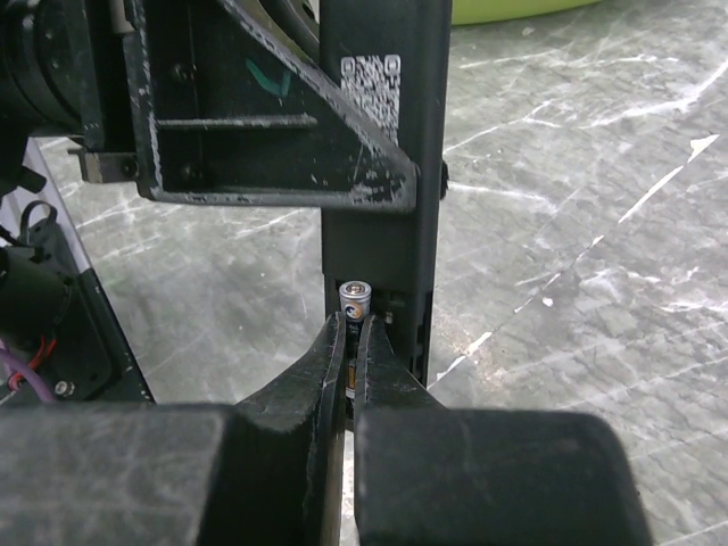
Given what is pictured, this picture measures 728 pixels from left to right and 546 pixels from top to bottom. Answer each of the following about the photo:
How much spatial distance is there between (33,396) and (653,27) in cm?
57.8

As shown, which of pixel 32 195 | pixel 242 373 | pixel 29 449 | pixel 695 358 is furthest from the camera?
pixel 32 195

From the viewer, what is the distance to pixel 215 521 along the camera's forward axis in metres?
0.032

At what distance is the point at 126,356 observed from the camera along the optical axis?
34.7 centimetres

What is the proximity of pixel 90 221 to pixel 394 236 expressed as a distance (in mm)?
399

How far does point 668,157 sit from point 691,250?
7.5cm

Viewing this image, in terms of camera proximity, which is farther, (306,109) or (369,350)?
(306,109)

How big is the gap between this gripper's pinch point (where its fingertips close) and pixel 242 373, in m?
0.199

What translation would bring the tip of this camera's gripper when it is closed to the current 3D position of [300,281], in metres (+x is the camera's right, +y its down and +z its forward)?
(-0.049, -0.010, 0.191)

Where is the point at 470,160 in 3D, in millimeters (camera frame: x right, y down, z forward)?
(77, -86, 352)

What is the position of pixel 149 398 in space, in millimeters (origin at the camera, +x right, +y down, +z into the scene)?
(-164, 94, 327)

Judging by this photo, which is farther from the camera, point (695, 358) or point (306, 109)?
point (695, 358)

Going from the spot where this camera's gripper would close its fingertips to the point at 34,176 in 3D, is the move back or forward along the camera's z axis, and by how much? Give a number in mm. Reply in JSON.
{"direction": "forward", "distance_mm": 70}

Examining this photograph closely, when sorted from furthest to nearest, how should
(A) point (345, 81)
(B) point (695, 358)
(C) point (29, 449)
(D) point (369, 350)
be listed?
(B) point (695, 358) > (A) point (345, 81) > (D) point (369, 350) > (C) point (29, 449)

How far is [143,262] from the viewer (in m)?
0.386

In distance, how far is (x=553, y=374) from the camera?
27.1 cm

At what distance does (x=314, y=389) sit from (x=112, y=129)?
0.111 metres

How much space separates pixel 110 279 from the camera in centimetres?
38.6

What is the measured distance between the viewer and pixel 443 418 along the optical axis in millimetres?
33

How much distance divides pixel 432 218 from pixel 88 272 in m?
0.375

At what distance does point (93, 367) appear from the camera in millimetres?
340

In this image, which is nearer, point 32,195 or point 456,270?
point 456,270

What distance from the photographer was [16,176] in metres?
0.208

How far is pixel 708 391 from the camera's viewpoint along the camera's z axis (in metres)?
0.248

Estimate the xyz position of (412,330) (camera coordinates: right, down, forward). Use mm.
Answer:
(13, 19, 144)

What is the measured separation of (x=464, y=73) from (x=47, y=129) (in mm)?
321

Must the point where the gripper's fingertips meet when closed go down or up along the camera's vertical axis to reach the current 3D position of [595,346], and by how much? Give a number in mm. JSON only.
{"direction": "down", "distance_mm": 28}
